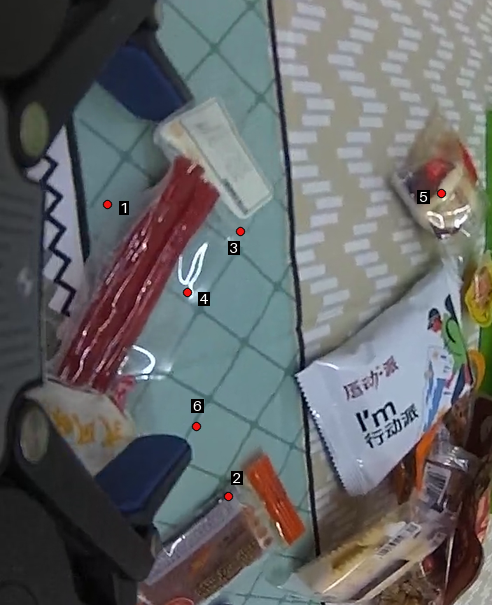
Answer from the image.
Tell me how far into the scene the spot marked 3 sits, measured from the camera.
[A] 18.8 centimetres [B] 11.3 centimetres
[A]
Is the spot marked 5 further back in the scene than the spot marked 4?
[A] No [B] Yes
[B]
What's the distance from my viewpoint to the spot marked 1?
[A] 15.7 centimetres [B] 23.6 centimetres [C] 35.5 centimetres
[A]
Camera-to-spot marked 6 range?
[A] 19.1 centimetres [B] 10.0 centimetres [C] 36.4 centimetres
[A]
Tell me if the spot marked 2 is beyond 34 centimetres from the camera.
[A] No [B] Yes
[A]
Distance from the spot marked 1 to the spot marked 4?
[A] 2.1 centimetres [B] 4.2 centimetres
[B]
